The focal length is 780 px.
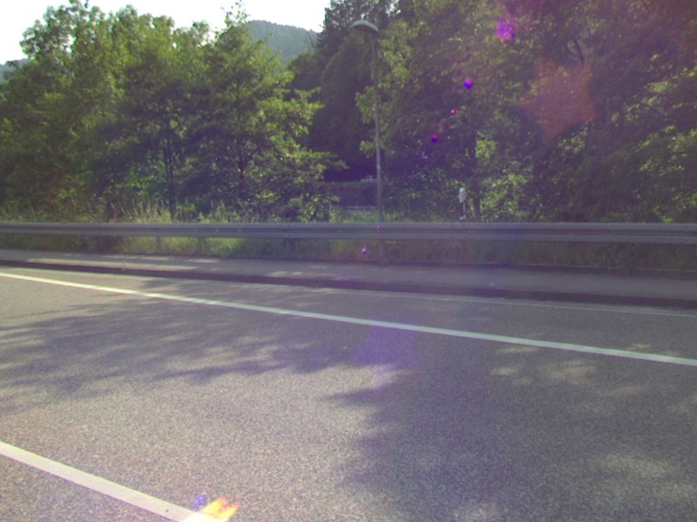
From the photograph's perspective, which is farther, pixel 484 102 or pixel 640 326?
pixel 484 102

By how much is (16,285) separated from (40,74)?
77.0 ft

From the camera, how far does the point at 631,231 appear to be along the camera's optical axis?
1207cm

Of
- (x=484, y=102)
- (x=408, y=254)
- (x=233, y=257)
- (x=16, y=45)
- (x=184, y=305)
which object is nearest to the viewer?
(x=184, y=305)

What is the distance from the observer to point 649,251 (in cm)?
1223

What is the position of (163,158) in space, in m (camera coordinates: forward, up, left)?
(26.20, 3.31, 6.11)

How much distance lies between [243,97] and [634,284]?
16433 millimetres

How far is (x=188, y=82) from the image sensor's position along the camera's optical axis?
26.2 m

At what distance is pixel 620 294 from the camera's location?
1081 cm

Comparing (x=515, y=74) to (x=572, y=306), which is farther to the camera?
(x=515, y=74)

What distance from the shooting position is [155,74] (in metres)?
26.6

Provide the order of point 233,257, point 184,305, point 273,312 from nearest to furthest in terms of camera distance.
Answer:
point 273,312
point 184,305
point 233,257

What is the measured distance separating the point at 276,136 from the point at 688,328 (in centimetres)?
1812

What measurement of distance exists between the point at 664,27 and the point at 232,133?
13.8 m

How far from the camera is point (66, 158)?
92.9 feet

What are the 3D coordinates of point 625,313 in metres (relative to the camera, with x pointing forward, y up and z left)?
(10.03, -0.65, -3.57)

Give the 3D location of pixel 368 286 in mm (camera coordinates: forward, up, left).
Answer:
(12888, -383, -333)

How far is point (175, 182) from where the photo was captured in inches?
946

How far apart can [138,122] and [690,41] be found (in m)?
17.8

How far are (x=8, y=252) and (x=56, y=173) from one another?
23.9ft

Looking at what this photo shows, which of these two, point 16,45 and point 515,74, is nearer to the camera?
point 515,74

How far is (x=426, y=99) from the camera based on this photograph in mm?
23758

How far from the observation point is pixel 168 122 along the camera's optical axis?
26029mm
